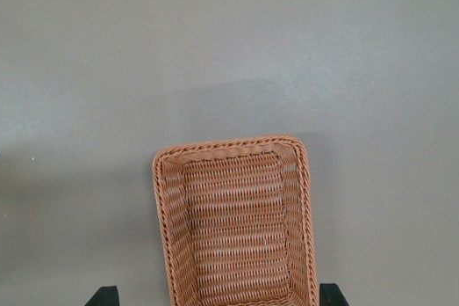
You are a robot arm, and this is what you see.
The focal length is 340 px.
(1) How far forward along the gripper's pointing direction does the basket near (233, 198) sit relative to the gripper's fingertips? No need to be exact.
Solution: Close to 0.43 m.
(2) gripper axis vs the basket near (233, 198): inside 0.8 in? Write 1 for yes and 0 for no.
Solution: 0
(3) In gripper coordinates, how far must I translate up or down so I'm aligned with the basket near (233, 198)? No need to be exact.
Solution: Move the gripper 0.04 m down.
